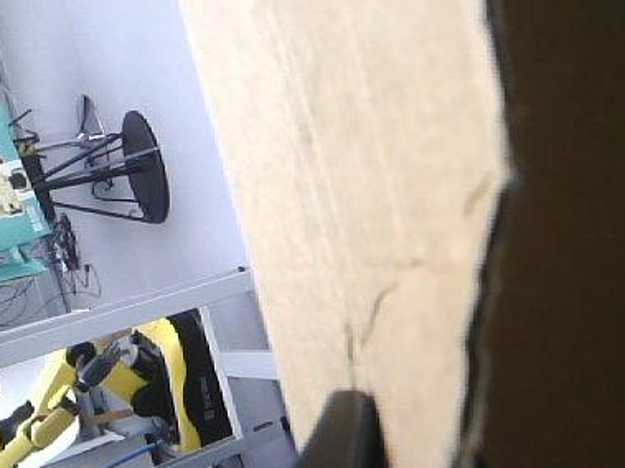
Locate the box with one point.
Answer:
[355,126]

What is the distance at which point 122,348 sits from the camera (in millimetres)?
3385

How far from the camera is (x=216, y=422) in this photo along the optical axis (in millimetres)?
3244

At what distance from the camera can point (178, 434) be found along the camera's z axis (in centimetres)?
332.8

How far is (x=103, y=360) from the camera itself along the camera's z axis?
130.67 inches

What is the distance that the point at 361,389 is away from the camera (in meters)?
0.107
